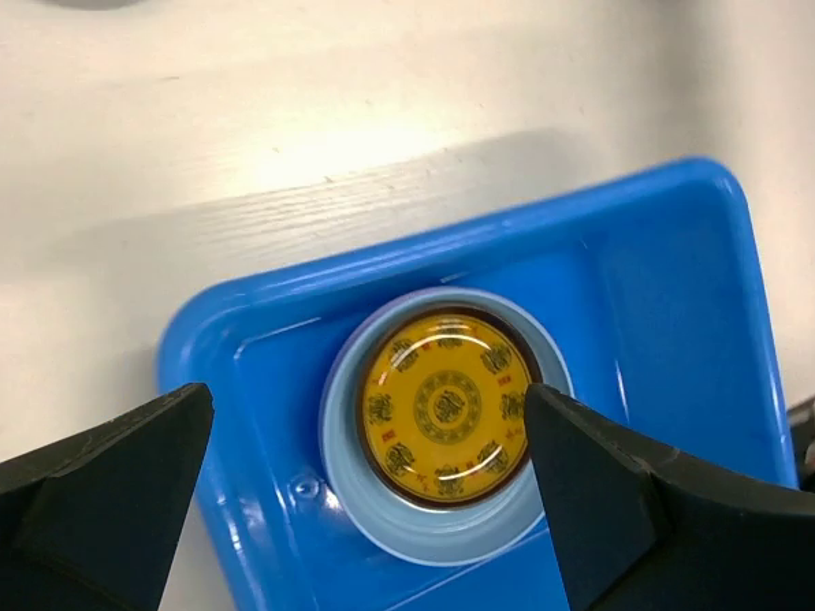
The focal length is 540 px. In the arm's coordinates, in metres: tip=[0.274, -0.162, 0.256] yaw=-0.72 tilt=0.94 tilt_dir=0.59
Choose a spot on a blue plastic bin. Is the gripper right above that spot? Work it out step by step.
Blue plastic bin: pixel (636, 267)
Going straight down, the gripper lands at: (274, 360)
Error right in the picture ≈ 0.291 m
Error up in the picture ≈ 0.072 m
Picture right, in the arm's axes = (cos(yaw), sin(yaw)) = (cos(-0.72), sin(-0.72)) = (0.752, -0.659)
Picture up, in the arm's axes = (-sin(yaw), cos(yaw)) = (0.659, 0.752)
Move = error right · picture right + error up · picture up = 0.291 · (0.752, -0.659) + 0.072 · (0.659, 0.752) = (0.266, -0.138) m
Target = tip + move = (0.274, -0.162) + (0.266, -0.138) = (0.540, -0.300) m
Length of the move = √(0.266² + (-0.138)²) = 0.300 m
Lined up (within 0.02 m)? 0.300 ≥ 0.02, so no
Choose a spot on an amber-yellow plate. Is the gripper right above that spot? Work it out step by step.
Amber-yellow plate: pixel (439, 406)
Going straight down, the gripper lands at: (274, 360)
Error right in the picture ≈ 0.115 m
Error up in the picture ≈ -0.036 m
Picture right, in the arm's axes = (cos(yaw), sin(yaw)) = (cos(-0.72), sin(-0.72)) = (0.752, -0.659)
Picture up, in the arm's axes = (-sin(yaw), cos(yaw)) = (0.659, 0.752)
Move = error right · picture right + error up · picture up = 0.115 · (0.752, -0.659) + (-0.036) · (0.659, 0.752) = (0.063, -0.103) m
Target = tip + move = (0.274, -0.162) + (0.063, -0.103) = (0.337, -0.265) m
Length of the move = √(0.063² + (-0.103)²) = 0.121 m
Lined up (within 0.02 m)? 0.121 ≥ 0.02, so no
